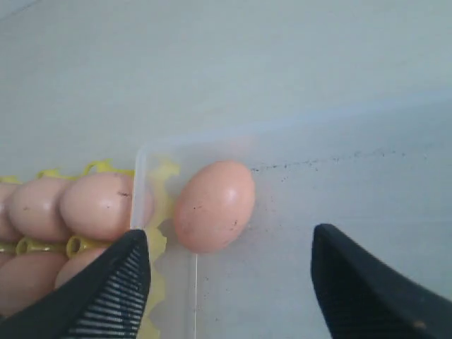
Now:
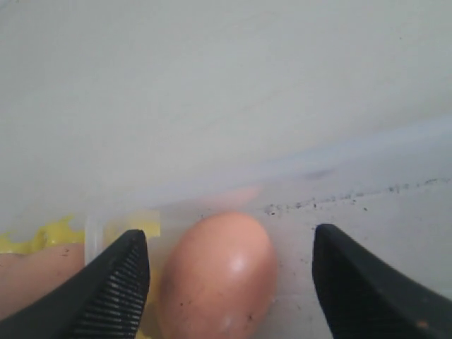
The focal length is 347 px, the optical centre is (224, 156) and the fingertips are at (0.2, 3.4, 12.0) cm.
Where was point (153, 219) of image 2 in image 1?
[176, 163]
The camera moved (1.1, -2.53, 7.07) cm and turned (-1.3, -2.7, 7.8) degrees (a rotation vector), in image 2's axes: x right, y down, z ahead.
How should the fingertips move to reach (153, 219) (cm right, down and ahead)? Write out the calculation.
In image 1: (176, 163)
Lens distortion: small
With the camera's turn undone = (176, 163) rotated by (1.3, 2.7, -7.8) degrees = (193, 160)
Parallax in y = 160 − 219 = -59 px
Pixels from centre = 160 − 156 = 4 px
Depth = (focal length × move down − pixels from centre × move ahead) / parallax = (347 × (-2.53) − 4 × 7.07) / (-59) = (-877.91 − 28.28) / (-59) = -906.19 / (-59) = 15.4 cm
Right of the camera = (x − centre x) × depth / focal length = (153 − 224) × 15.4 / 347 = -3.2 cm
Down from the camera = (y − centre y) × depth / focal length = (219 − 156) × 15.4 / 347 = 2.8 cm
Offset = (right, down, depth) − fingertips = (-3.2, 2.8, 15.4) − (0.2, 3.4, 12.0) = (-3.4, -0.6, 3.4) cm
Would closing now pinch that exact spot? no
